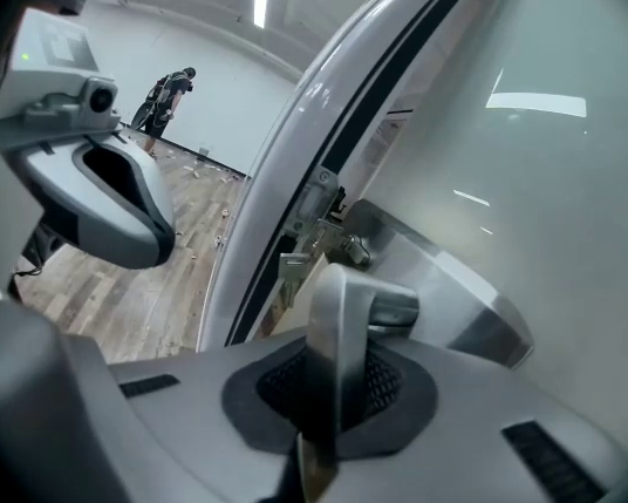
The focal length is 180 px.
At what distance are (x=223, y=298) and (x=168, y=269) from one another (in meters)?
1.24

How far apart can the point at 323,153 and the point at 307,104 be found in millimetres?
46

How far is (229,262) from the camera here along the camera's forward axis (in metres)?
0.20

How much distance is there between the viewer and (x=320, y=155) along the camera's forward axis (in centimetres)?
14.9

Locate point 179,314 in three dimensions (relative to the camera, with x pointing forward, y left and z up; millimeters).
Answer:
(896, 789, -378)

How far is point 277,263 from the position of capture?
199 millimetres

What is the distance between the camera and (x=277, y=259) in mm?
197

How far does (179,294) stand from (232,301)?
1.10 m

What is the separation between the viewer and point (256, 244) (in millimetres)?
184

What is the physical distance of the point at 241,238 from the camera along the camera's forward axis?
0.600ft

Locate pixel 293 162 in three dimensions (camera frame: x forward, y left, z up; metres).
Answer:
(0.147, 0.020, 0.080)

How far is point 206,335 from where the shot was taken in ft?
0.86

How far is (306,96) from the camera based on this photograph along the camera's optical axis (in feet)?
0.41

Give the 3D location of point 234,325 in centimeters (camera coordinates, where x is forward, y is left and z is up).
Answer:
(23.9, 11.5, -10.7)

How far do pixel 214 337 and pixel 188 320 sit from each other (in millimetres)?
912

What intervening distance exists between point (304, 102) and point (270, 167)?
0.07 m

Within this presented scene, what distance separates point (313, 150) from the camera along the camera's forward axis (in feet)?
0.47
